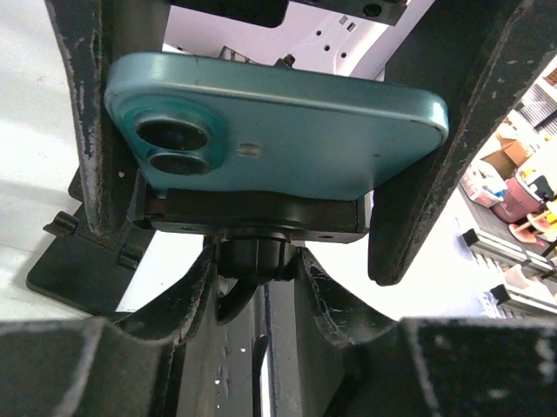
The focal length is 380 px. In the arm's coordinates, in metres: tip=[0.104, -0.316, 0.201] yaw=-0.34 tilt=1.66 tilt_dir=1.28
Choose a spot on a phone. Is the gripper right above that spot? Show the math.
Phone: at (233, 126)
Where the gripper would land: (262, 253)
Offset right in the image ≈ -0.040 m
Offset up in the image ≈ -0.025 m (measured parallel to the ground, though from here the point appears above the landing spot)
Image right, in the arm's axes = (cos(yaw), sin(yaw)) = (cos(-0.34), sin(-0.34)) = (0.943, -0.333)
Image up, in the arm's axes = (-sin(yaw), cos(yaw)) = (0.333, 0.943)
Move = offset right · image right + offset up · image up = -0.040 · (0.943, -0.333) + (-0.025) · (0.333, 0.943) = (-0.046, -0.010) m
New position = tip + move = (0.104, -0.316) + (-0.046, -0.010) = (0.058, -0.326) m
Distance to move = √((-0.046)² + (-0.010)²) = 0.047 m
Lined up (within 0.02 m)? 0.047 ≥ 0.02, so no
